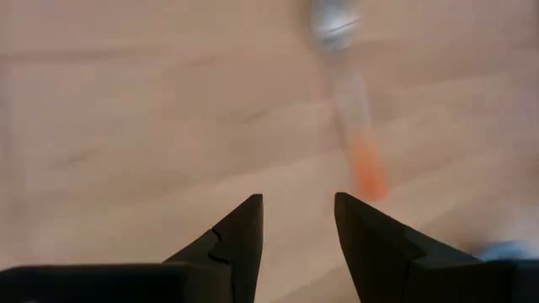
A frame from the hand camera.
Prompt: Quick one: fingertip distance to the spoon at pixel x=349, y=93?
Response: The gap is 18.3 cm.

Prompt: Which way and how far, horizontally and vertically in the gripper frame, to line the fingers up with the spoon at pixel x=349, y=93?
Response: You'd move 6.4 cm to the right and 2.1 cm up.

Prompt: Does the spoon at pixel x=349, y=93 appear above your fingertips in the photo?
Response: Yes.

